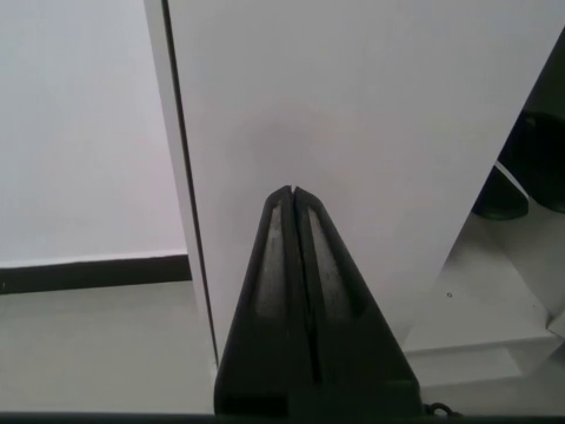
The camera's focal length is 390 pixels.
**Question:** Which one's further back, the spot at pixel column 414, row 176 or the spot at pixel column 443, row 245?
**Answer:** spot at pixel column 443, row 245

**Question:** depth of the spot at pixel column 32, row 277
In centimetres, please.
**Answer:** 70.4

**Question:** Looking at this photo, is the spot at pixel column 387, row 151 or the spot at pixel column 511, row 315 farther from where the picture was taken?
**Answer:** spot at pixel column 511, row 315

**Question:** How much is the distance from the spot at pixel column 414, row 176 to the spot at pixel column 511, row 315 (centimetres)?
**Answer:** 42.1

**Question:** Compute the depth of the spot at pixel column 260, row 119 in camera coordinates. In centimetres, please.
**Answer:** 23.5

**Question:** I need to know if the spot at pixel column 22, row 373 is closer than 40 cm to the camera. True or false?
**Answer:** False.

